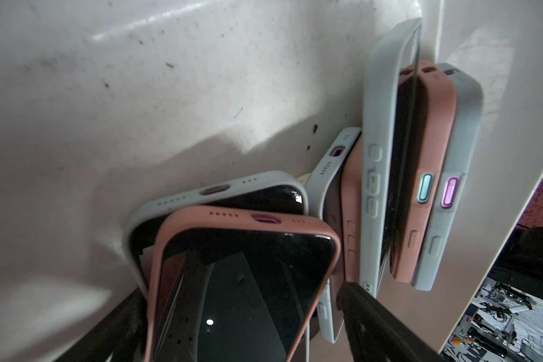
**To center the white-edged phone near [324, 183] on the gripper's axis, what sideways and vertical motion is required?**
right: 3.5cm, then up: 4.3cm

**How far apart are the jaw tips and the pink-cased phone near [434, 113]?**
around 12.2cm

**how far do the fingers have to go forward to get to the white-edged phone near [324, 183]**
around 2.0cm

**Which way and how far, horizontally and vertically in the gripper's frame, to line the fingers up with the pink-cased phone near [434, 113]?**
right: 9.2cm, then up: 6.9cm

